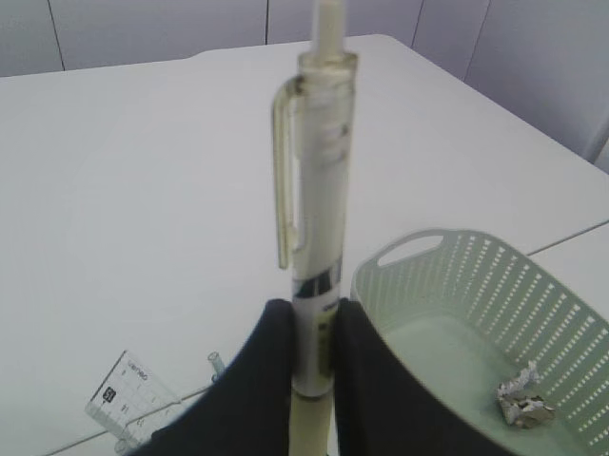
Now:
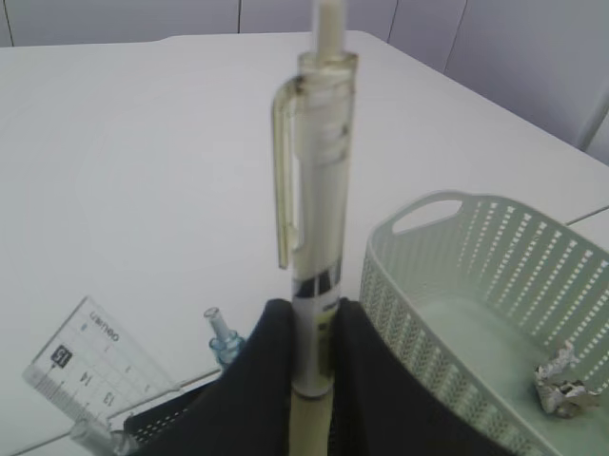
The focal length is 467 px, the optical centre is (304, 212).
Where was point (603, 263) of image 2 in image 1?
[563, 296]
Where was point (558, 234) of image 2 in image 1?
[526, 267]
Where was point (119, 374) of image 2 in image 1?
[147, 404]
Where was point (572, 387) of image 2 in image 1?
[529, 402]
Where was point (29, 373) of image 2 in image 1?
[88, 408]
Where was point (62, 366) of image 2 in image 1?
[109, 401]
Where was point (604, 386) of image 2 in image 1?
[563, 401]
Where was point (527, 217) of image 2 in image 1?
[501, 250]
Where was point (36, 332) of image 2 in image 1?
[88, 344]
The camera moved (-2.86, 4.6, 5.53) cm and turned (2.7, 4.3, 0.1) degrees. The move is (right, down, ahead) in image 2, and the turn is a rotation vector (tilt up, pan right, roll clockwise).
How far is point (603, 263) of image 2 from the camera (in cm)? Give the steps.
Same point in image 1: (563, 296)
Lens distortion: small
Without the rotation = (563, 296) rotated by (-2.7, -4.3, -0.1) degrees = (521, 315)
Shift in x = 521 - 603 = -82 px
Pixels from centre = 521 - 304 = 217 px
Depth = (focal length × move right - pixels from centre × move ahead) / shift = (467 × (-2.86) - 217 × 5.53) / (-82) = (-1335.62 - 1200.01) / (-82) = -2535.63 / (-82) = 30.9 cm
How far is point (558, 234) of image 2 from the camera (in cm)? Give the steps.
Same point in image 1: (526, 267)
Lens distortion: small
Without the rotation = (526, 267) rotated by (-2.7, -4.3, -0.1) degrees = (486, 287)
Shift in x = 486 - 558 = -72 px
Pixels from centre = 486 - 304 = 182 px
Depth = (focal length × move right - pixels from centre × move ahead) / shift = (467 × (-2.86) - 182 × 5.53) / (-72) = (-1335.62 - 1006.46) / (-72) = -2342.08 / (-72) = 32.5 cm
